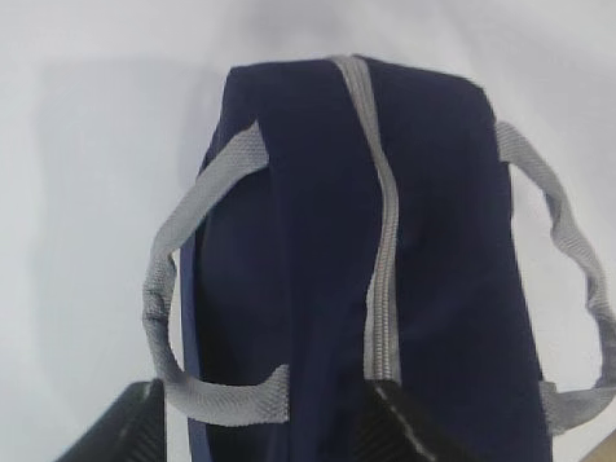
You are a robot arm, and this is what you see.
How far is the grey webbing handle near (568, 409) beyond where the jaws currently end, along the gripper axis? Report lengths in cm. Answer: 14 cm
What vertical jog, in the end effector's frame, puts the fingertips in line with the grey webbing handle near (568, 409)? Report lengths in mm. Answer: Down by 90 mm
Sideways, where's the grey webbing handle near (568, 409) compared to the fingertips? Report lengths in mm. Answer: Right by 137 mm
